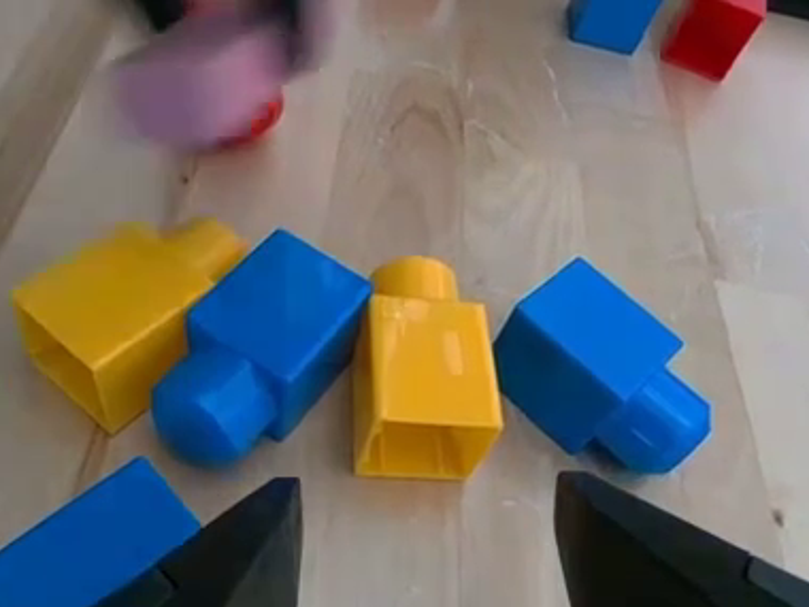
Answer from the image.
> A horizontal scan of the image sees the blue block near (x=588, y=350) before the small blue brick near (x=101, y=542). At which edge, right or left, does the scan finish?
left
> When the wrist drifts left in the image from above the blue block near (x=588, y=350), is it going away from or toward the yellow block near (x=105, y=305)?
toward
